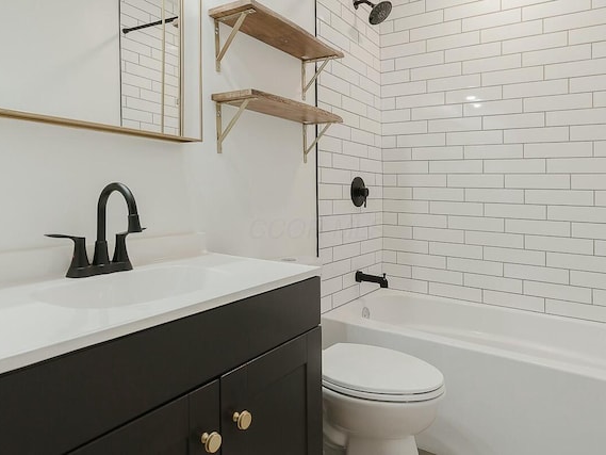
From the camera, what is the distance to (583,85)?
2189 millimetres

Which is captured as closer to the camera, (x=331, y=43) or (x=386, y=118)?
(x=331, y=43)

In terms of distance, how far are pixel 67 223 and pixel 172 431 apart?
68 cm

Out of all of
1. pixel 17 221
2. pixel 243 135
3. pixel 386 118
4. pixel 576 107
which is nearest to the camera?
pixel 17 221

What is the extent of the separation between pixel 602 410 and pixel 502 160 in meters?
1.38

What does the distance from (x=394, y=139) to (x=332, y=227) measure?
0.88 metres

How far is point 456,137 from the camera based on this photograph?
2571mm

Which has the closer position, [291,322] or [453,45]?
[291,322]

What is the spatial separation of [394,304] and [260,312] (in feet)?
6.14

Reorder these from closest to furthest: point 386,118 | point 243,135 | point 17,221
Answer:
1. point 17,221
2. point 243,135
3. point 386,118

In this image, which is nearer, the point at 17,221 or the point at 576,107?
the point at 17,221

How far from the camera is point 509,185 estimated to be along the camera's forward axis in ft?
7.92

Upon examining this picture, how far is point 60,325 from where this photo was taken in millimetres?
712

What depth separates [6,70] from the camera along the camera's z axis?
41.3 inches

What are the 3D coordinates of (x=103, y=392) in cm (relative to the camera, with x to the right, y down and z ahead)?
(-32, 26, 69)

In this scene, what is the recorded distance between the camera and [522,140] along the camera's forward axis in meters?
2.36

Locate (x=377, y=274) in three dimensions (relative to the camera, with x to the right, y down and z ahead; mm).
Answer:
(501, 314, 2837)

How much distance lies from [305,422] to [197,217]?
31.1 inches

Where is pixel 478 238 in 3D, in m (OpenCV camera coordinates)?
(1.06, 0.06, 2.53)

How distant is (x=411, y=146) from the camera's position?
275 cm

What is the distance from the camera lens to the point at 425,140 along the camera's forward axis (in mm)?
2691

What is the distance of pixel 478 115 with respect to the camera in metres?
2.50

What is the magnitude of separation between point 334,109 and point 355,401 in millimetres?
1527
